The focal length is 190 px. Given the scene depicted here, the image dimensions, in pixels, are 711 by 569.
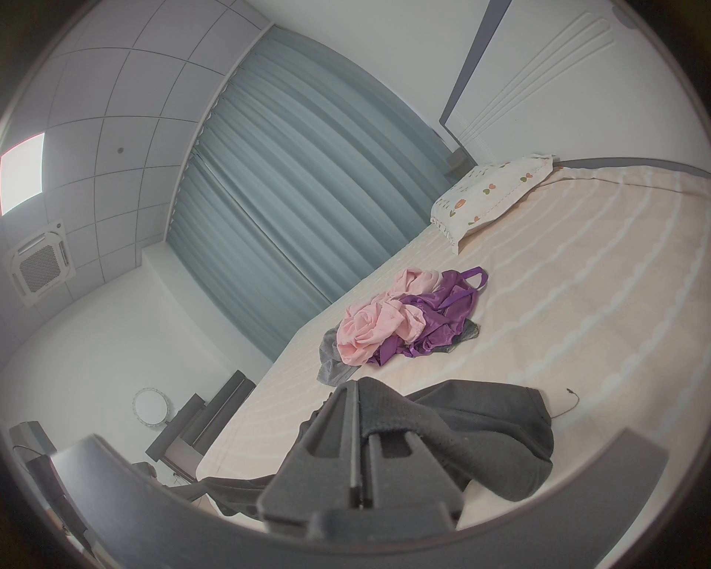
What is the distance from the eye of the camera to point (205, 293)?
248.2 centimetres

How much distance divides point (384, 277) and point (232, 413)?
258.5 cm

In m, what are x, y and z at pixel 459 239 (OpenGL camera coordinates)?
(0.322, 0.141, -0.541)

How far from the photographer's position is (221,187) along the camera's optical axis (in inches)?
67.08

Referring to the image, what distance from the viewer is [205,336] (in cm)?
218.6

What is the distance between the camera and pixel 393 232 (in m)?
1.53

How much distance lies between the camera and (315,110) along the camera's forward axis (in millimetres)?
1220

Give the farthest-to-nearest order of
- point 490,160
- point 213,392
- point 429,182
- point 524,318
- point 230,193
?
point 213,392 → point 230,193 → point 429,182 → point 490,160 → point 524,318

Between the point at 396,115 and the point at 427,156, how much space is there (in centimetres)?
40.2

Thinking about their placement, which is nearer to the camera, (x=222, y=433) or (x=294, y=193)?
(x=222, y=433)

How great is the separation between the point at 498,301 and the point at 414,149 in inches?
55.63

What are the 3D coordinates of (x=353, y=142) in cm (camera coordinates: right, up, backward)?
(-1.3, 111.5, -129.3)

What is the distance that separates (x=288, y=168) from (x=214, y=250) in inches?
57.65

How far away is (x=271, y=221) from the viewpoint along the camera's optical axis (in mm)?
1741

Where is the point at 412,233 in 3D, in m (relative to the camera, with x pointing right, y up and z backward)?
(0.467, 0.417, -1.497)

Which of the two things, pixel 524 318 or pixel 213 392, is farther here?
pixel 213 392

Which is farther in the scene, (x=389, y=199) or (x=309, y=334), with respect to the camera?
(x=389, y=199)

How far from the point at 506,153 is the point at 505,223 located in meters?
0.43

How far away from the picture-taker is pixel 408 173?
131.1 cm

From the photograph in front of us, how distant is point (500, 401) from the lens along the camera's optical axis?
153 millimetres

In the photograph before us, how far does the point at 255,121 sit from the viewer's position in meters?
1.33

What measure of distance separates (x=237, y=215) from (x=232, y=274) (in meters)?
0.78

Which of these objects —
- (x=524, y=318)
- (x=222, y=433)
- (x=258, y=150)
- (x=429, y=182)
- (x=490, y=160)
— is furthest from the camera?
(x=258, y=150)
